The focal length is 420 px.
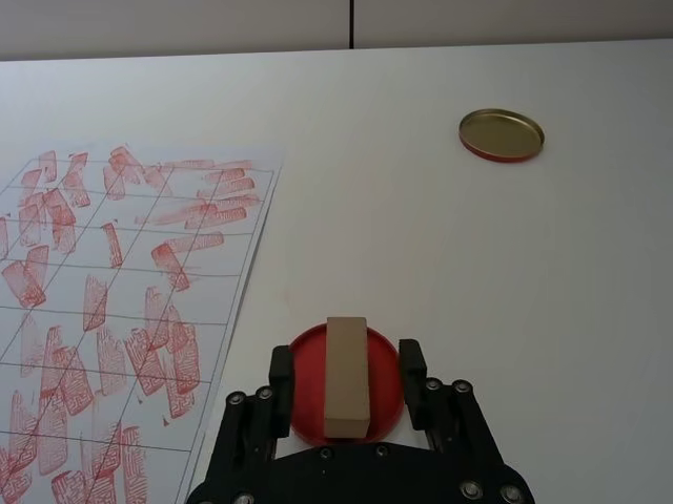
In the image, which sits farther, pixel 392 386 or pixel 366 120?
pixel 366 120

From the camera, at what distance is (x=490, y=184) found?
1.003ft

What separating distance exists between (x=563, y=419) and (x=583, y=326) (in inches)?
2.34

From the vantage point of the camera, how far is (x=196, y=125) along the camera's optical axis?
0.35m

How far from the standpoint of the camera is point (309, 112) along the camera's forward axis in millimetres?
357

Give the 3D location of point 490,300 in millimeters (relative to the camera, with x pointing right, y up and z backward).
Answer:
(93, -29, -247)

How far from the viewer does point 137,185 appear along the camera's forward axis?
0.999 feet

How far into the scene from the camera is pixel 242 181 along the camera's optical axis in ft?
1.01

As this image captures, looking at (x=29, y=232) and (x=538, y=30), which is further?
(x=538, y=30)

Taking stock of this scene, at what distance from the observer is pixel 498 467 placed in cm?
10.7

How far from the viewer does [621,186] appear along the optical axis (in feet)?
1.00

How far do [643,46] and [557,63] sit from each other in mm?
99

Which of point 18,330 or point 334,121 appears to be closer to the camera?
point 18,330

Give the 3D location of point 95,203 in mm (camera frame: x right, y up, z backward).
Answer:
(-172, 35, -294)

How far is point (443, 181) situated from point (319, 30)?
0.22 meters

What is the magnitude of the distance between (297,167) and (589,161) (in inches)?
8.96

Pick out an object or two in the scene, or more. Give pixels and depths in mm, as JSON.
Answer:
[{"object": "disc", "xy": [304, 380], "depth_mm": 185}, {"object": "stamp", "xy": [347, 376], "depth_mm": 163}]

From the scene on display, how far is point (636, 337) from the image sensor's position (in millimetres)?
231
